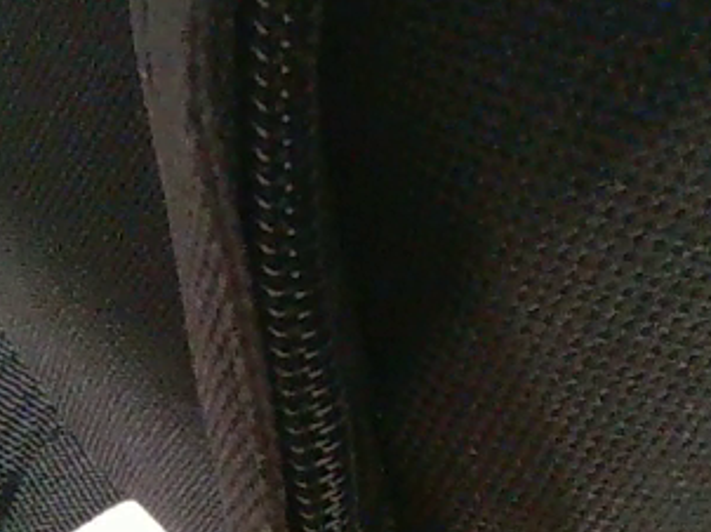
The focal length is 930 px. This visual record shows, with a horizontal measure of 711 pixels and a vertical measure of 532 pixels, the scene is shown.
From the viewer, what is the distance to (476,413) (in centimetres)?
8.3

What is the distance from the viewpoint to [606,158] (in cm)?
7.4

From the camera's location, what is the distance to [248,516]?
0.074 m

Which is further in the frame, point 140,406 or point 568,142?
point 140,406

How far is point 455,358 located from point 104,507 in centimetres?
10.5

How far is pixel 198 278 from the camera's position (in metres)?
0.070

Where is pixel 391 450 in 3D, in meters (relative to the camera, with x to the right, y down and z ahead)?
(0.003, 0.017, 0.086)

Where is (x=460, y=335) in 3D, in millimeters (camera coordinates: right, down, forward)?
(9, 6, 81)

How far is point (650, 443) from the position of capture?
0.272 feet

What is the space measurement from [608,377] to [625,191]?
17 millimetres

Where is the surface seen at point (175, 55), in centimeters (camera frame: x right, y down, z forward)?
(-1.2, -1.4, 6.3)

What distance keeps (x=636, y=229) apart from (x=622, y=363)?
0.040 ft

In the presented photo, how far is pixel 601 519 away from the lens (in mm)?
84

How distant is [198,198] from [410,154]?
20mm

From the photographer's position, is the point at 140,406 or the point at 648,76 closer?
the point at 648,76

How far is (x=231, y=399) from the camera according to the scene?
0.071 meters

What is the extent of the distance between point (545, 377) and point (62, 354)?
64 mm

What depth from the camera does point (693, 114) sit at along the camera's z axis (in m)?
0.073

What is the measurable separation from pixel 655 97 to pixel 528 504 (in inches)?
1.46

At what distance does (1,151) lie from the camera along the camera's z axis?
0.109 metres

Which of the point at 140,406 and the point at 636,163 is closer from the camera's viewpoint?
the point at 636,163
